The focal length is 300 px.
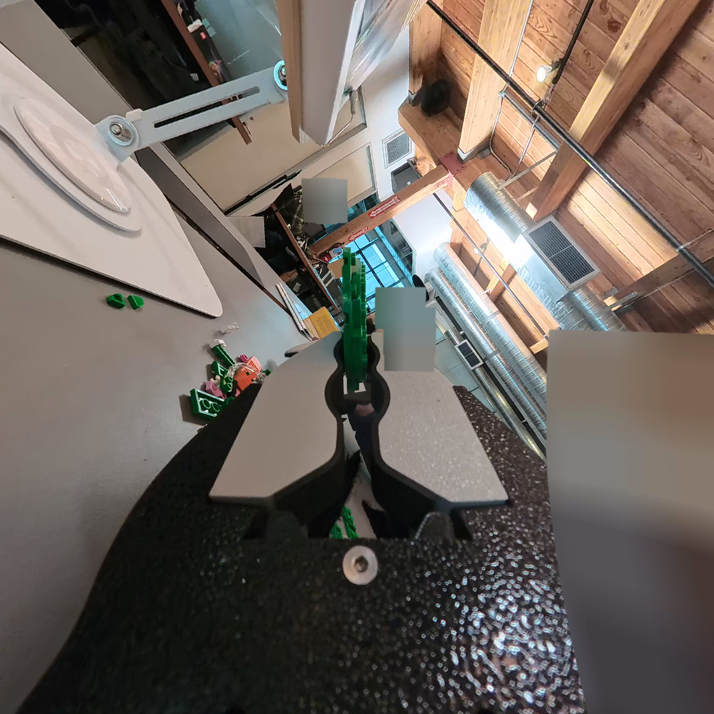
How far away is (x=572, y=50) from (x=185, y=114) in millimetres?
3659

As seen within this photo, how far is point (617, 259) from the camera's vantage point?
3029 millimetres

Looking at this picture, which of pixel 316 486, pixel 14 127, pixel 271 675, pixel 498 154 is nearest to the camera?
pixel 271 675

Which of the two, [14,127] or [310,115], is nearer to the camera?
[14,127]

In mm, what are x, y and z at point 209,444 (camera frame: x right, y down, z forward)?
(-37, 22, 75)

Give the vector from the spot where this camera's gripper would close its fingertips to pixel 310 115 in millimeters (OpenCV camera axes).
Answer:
(-36, -174, 83)

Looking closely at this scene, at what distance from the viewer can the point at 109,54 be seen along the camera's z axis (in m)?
2.706

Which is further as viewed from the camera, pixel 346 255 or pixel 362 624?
pixel 346 255

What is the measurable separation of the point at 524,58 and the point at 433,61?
1491mm

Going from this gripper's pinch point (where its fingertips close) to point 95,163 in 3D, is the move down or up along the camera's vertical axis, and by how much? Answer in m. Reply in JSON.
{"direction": "up", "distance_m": 0.112}

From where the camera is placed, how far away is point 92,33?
5.148 ft

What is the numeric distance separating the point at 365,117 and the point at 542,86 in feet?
7.265

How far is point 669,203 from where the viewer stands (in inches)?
92.90

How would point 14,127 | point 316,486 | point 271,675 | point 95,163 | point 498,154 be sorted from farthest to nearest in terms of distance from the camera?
point 498,154 → point 95,163 → point 14,127 → point 316,486 → point 271,675

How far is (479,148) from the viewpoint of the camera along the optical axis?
12.304ft

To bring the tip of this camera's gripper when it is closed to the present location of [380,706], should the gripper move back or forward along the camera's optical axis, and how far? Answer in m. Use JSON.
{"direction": "back", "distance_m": 0.107}

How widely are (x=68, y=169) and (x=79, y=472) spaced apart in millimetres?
164

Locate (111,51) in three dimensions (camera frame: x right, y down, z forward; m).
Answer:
(-2.206, -2.745, 2.695)

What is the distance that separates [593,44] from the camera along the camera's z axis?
2.266 m

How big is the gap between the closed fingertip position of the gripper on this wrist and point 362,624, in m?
0.112

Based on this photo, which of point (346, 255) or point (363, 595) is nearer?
point (363, 595)

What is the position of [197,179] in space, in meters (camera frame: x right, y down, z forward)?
(-2.004, -2.229, 3.767)

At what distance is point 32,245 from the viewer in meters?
0.124

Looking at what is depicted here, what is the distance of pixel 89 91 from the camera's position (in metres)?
0.278

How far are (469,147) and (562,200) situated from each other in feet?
4.157

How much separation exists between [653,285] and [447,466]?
3.413m

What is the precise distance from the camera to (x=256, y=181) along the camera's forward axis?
13.651 ft
